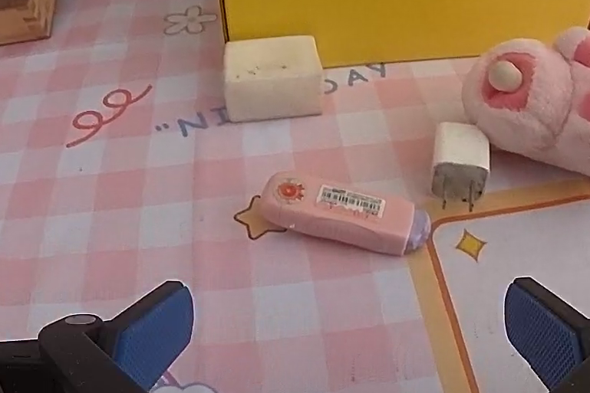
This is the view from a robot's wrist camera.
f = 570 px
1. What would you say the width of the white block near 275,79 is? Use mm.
~52 mm
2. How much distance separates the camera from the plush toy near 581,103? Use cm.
~24.4 cm
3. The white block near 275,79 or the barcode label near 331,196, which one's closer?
The barcode label
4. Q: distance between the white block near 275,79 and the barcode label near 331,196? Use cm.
~8.0 cm
